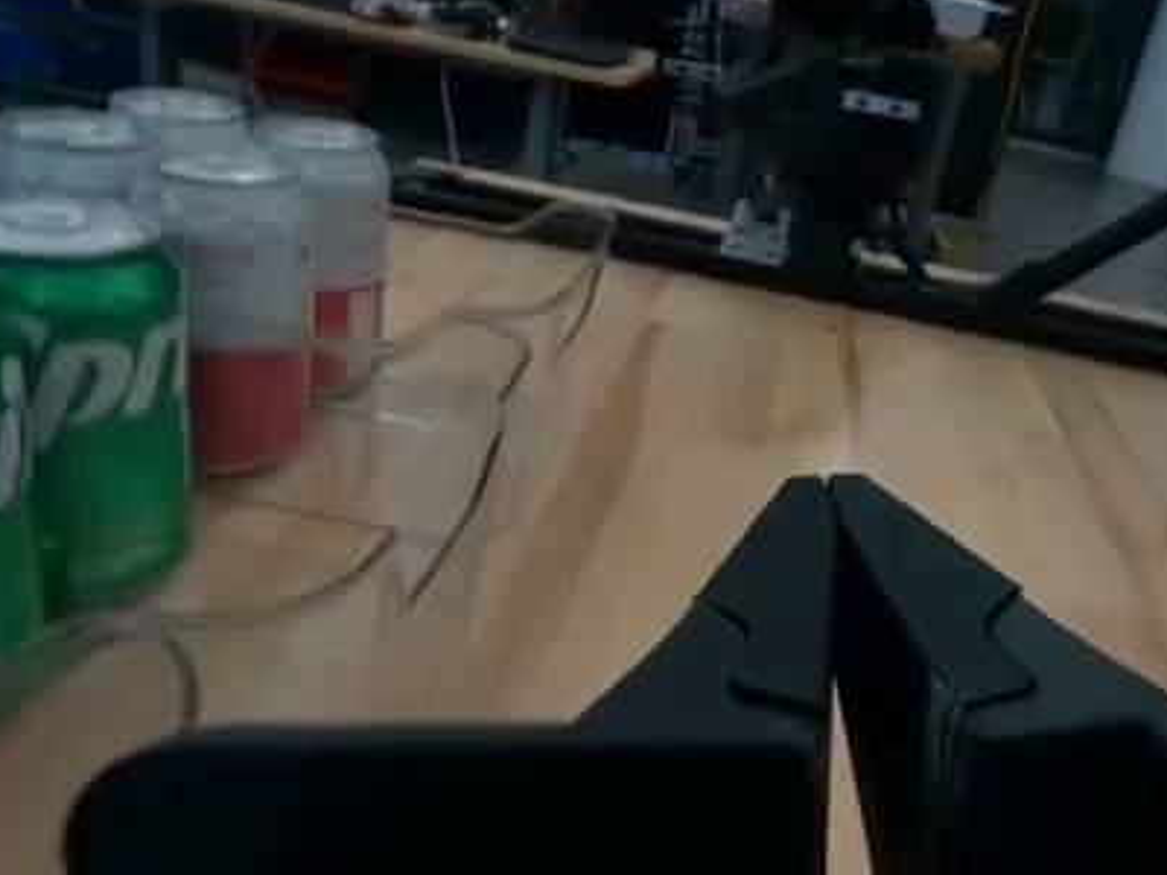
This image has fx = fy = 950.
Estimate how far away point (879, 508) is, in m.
0.09
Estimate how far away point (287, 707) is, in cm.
29.0
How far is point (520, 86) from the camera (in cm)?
299.4
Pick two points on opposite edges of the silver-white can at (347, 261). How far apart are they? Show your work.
True size ~ 12.9 cm
Endpoints: (313, 116), (373, 372)
Apparent size = sqrt((373 - 313)**2 + (372 - 116)**2) = 263 px
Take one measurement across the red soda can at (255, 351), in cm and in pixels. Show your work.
True size ~ 12.9 cm
Endpoints: (220, 153), (275, 463)
Apparent size = sqrt((275 - 220)**2 + (463 - 153)**2) = 315 px
